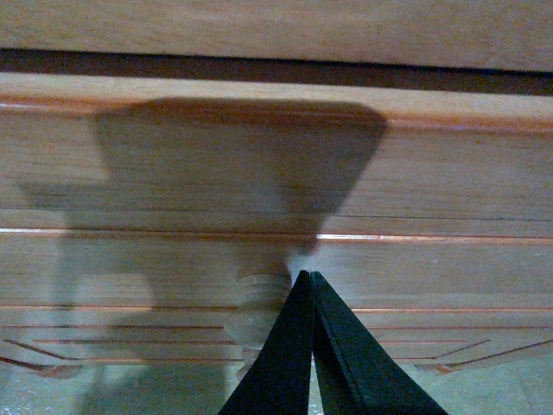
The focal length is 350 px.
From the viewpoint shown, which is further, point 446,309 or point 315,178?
point 446,309

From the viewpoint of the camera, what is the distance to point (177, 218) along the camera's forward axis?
0.073m

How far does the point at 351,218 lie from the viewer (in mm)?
77

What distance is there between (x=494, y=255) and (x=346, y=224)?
0.159 feet

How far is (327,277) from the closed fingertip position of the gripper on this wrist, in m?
0.007

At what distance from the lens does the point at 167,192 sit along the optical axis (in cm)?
6.5

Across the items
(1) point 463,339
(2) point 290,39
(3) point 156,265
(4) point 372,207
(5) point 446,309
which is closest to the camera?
(2) point 290,39

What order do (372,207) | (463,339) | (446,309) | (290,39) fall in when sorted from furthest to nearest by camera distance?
1. (463,339)
2. (446,309)
3. (372,207)
4. (290,39)

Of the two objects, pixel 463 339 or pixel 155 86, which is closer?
pixel 155 86

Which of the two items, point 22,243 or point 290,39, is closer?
point 290,39

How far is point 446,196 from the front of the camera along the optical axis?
0.227 feet

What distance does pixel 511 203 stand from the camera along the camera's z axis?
7.2 cm

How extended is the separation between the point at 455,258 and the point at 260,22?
0.269 ft

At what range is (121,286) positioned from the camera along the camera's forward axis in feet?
0.359

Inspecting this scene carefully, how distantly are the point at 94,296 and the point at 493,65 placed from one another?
0.128m

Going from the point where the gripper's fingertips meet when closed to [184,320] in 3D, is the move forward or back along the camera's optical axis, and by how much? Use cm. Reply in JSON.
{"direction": "forward", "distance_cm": 4.6}

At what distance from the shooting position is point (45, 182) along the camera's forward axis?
0.063 meters

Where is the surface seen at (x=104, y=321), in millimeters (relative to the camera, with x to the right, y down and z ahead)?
(-74, 47, 149)

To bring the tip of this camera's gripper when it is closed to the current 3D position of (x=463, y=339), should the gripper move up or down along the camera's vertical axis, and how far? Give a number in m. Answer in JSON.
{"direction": "down", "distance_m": 0.052}

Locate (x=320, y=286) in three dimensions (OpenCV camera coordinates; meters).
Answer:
(0.011, 0.019, 0.087)

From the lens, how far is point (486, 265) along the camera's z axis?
100 mm

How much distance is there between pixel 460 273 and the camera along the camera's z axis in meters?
0.105

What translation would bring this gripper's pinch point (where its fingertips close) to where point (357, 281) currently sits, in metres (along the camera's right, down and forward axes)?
(0.017, 0.000, 0.007)

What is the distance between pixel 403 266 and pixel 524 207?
3.5 cm

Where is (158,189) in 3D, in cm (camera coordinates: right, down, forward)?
(-2.2, -0.4, 6.5)

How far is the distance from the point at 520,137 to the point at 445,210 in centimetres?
2.2

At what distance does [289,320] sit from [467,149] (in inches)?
1.90
